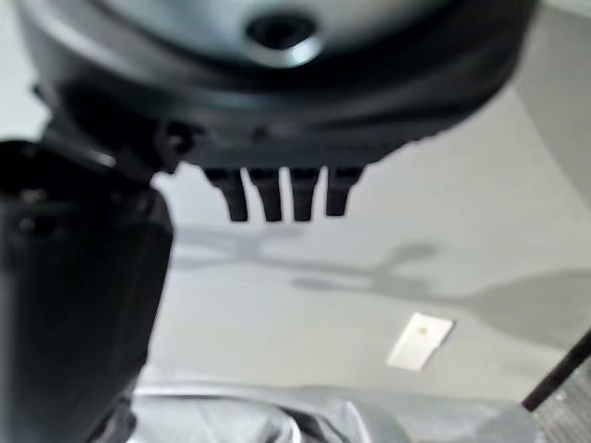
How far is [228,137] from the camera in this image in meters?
0.07

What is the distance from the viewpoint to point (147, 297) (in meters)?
0.08

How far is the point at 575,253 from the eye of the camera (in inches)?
18.92

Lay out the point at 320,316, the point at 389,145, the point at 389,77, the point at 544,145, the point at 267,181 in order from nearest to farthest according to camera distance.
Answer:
the point at 389,77
the point at 389,145
the point at 267,181
the point at 544,145
the point at 320,316

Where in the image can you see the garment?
[249,421]

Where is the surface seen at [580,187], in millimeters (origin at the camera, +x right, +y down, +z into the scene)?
(450, -68, 434)

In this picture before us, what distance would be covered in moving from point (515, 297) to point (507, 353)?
0.15m

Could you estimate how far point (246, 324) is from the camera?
1.870ft

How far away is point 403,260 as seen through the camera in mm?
500

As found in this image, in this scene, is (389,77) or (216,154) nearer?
(389,77)

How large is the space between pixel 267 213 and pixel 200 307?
46.8 cm

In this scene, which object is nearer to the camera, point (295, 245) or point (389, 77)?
point (389, 77)

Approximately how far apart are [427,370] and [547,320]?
0.826ft

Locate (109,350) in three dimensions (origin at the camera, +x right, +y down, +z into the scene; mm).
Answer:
(-44, 28, 66)

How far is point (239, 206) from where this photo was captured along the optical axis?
0.14 metres

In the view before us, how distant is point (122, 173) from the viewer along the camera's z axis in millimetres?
60

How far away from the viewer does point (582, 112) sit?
39.1 cm

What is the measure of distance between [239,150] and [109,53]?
33mm
